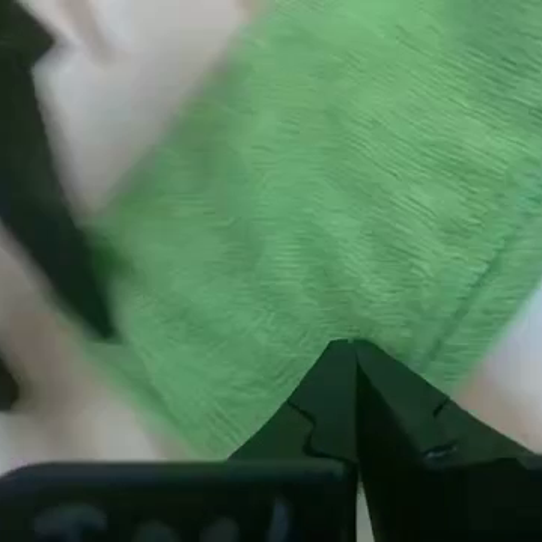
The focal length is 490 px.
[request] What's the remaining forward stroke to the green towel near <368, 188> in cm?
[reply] ~2.4 cm
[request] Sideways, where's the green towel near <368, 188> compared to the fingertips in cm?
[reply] Right 0.6 cm
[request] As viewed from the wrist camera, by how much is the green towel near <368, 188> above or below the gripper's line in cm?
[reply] Up 3.3 cm
